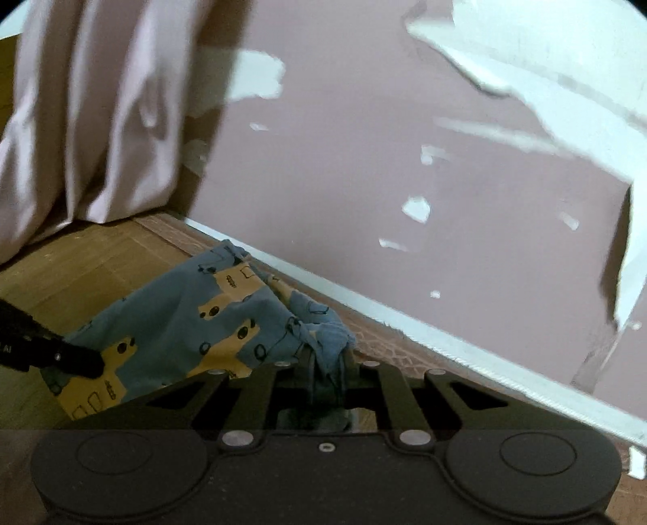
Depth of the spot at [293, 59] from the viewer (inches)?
Maybe 10.7 inches.
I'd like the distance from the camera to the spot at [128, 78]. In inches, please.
10.2 inches, roughly.
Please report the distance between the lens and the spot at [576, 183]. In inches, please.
7.5 inches.
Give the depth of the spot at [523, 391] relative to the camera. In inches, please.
Looks like 10.3 inches.
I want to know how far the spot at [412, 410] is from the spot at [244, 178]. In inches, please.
Close to 14.8 inches.
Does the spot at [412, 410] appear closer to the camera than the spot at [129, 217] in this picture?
yes
